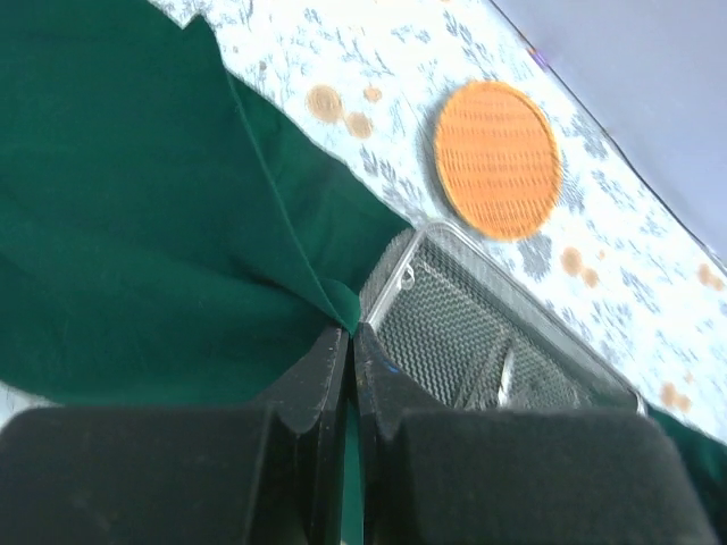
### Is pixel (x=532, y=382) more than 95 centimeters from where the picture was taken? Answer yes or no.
no

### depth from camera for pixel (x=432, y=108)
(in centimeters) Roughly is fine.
Roughly 48 centimeters.

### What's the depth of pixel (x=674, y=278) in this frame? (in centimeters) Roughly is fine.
About 65 centimeters.

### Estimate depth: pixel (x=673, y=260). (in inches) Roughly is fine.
Maybe 25 inches.

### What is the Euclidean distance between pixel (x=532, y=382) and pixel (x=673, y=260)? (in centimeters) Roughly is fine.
That's roughly 33 centimeters.

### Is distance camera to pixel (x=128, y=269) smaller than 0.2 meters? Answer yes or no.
no

